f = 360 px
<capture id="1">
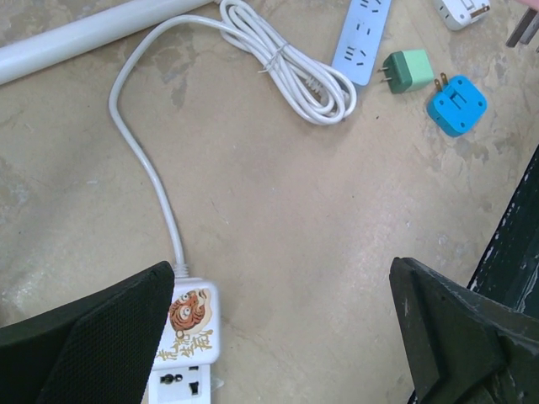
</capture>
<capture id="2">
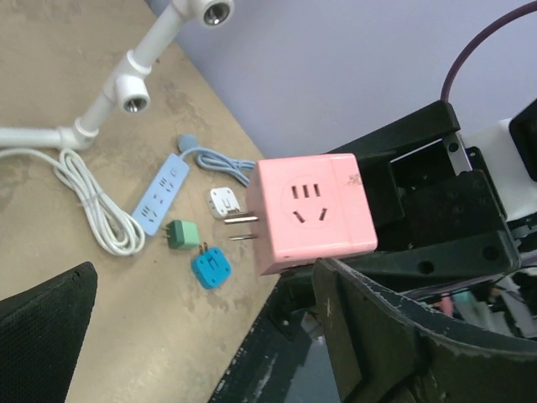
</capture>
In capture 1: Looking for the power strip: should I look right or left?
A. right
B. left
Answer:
A. right
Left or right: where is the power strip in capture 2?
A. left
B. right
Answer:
A. left
